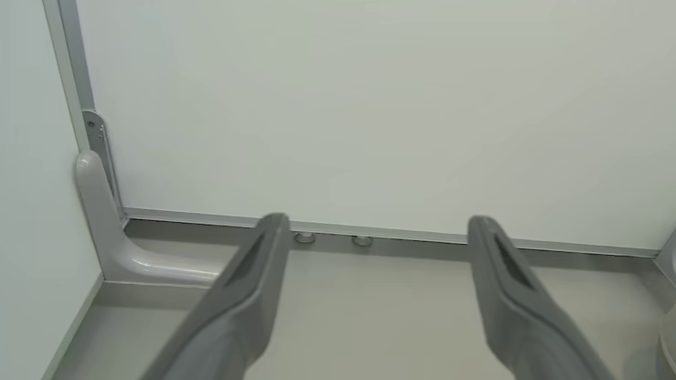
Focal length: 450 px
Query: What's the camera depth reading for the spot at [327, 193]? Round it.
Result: 69 cm from the camera.
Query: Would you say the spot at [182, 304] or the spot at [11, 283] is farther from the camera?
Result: I think the spot at [182, 304].
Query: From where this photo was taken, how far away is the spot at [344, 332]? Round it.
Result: It's about 65 cm away.
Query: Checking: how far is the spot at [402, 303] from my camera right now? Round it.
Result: 71 cm from the camera.
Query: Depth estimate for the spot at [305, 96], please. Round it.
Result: Maybe 60 cm.
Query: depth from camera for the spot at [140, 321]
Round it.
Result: Close to 63 cm.
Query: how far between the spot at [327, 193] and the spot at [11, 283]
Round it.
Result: roughly 41 cm
